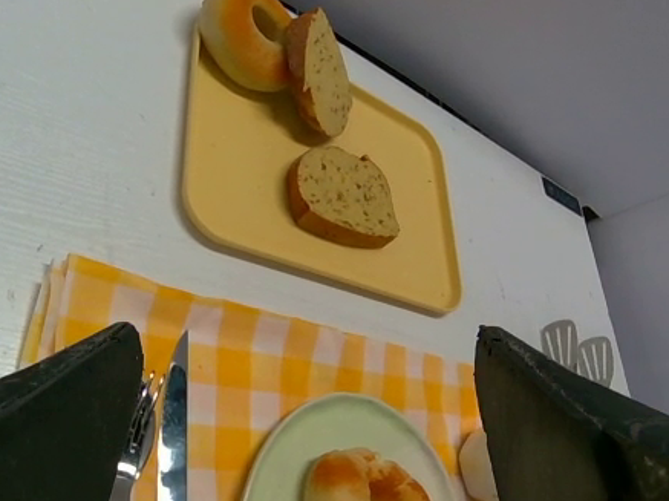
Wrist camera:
Could you estimate how far the surface at 173,379 is from the camera?
=> Around 14.4 inches.
Could you estimate how far the surface at 302,314 is from the camera?
=> Around 18.1 inches.
Could you estimate how far the surface at 42,373 is from the camera?
=> Around 4.1 inches.
Could you estimate how far the surface at 606,77 is from the camera?
=> Around 28.4 inches.
Could you estimate how far the surface at 420,227 is from the camera?
=> Around 24.0 inches.
Could you estimate how far the surface at 429,328 is from the camera?
=> Around 22.1 inches.
